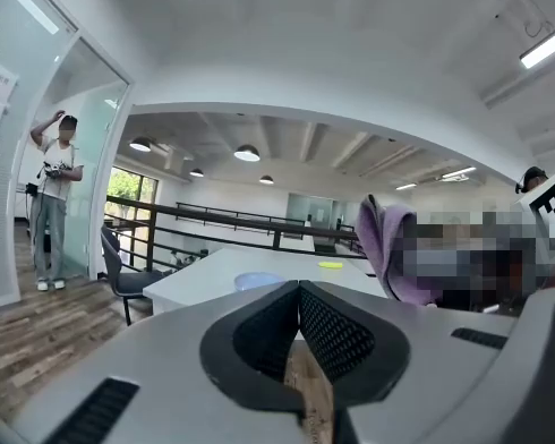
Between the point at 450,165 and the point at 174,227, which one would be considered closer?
the point at 450,165

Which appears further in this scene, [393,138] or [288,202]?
[288,202]

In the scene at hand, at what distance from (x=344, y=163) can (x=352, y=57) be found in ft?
17.353

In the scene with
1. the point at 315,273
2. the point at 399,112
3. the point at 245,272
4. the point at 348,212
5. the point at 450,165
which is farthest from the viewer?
the point at 348,212

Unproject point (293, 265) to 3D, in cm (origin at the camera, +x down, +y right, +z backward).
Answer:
(29.7, 10.8, -115.3)

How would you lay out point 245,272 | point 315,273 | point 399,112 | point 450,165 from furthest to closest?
point 450,165 > point 399,112 > point 315,273 > point 245,272

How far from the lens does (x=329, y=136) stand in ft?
16.050

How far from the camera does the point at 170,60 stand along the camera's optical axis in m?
1.668

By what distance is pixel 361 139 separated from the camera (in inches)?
171.54

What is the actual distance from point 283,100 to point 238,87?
0.572 m

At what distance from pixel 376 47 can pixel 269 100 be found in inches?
69.90

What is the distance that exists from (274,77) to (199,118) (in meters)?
3.828

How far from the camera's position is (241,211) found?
24.105 ft

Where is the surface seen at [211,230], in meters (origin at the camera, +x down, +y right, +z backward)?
(0.408, -2.905, -7.417)

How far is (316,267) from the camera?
115.0 centimetres

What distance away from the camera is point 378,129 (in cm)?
161.3

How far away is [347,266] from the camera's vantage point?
124.0 centimetres

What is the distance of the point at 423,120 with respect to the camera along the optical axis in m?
1.497

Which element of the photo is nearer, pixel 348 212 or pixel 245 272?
pixel 245 272

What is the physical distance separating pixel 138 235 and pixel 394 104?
8269 mm

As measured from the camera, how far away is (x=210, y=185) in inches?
286.91

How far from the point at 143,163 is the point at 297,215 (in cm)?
607.5

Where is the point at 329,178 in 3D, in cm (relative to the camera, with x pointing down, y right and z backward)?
(-187.0, 222.3, -699.7)
